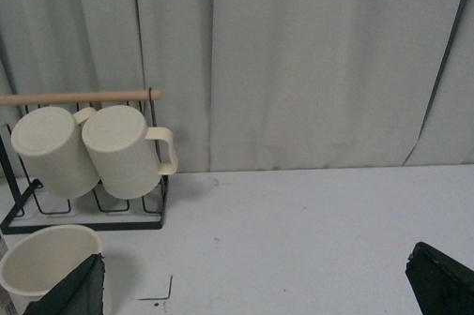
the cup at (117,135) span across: 9.6 cm
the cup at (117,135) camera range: 42.6 cm
